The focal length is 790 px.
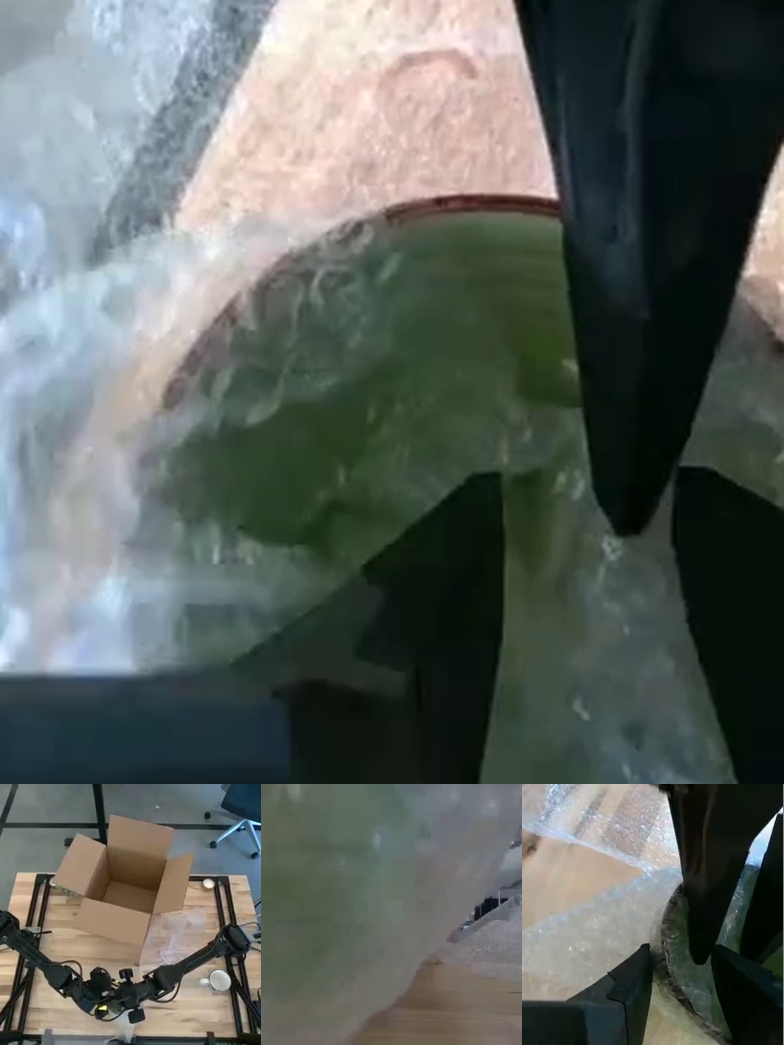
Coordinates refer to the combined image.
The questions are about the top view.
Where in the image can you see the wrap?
[582,548]

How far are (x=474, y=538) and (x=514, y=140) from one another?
0.172 metres

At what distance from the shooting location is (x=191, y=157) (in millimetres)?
240

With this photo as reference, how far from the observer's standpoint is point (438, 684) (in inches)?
2.47

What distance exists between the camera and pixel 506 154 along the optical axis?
0.746 ft

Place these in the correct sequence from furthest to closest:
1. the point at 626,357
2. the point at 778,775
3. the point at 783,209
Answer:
the point at 783,209 → the point at 626,357 → the point at 778,775

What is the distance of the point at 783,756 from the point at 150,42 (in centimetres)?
25.9

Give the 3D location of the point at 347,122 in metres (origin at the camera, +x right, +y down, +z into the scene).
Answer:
(-0.012, -0.079, 0.237)

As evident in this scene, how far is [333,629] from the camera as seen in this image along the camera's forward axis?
6.5cm

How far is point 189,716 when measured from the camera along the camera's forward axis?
0.036 metres

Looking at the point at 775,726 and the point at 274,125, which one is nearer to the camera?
the point at 775,726

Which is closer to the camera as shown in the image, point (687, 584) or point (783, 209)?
point (687, 584)

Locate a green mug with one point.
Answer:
(352, 404)

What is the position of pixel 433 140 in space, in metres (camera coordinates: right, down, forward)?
(0.013, -0.073, 0.232)

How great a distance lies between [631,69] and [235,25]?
20.2 cm

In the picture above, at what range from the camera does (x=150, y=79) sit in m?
0.252

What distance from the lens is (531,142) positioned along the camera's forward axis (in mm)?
228

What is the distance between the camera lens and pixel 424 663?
6.1 centimetres
